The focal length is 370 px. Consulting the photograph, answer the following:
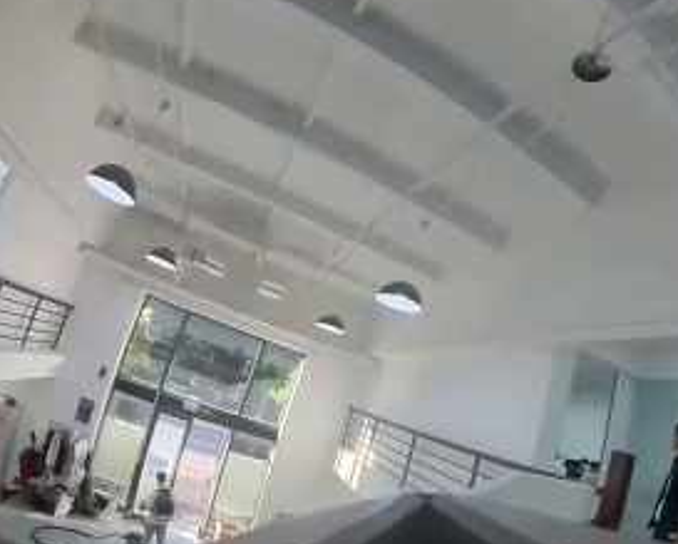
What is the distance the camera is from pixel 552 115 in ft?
8.397

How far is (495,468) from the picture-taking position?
3072 millimetres

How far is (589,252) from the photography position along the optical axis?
288.2 cm

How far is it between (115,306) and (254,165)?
389.6 centimetres

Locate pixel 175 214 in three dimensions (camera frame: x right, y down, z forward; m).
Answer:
(-2.743, -0.972, 6.347)

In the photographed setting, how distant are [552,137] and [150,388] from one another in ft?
23.369

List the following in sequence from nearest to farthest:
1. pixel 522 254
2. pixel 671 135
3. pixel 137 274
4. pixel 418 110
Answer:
pixel 671 135, pixel 418 110, pixel 522 254, pixel 137 274

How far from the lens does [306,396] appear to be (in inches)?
268.88

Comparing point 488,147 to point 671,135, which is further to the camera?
point 488,147

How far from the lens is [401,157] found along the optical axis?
12.394ft

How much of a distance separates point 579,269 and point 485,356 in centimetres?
150.7

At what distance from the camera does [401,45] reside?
2.581 meters

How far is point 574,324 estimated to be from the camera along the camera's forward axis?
2750 mm

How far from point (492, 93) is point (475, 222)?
5.524ft

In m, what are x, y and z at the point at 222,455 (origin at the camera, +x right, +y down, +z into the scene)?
(-2.275, 3.324, 6.575)

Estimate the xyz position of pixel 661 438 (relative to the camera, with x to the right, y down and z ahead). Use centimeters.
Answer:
(360.3, 186.0, 301.7)

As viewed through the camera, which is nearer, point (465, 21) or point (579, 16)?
point (579, 16)

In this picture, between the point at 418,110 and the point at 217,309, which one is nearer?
the point at 418,110

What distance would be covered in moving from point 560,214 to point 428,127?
1.645 meters

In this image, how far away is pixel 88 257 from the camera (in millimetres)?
6432

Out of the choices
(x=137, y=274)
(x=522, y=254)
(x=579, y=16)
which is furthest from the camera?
(x=137, y=274)

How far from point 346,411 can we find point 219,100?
554.0 centimetres

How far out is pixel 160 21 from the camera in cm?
314.9
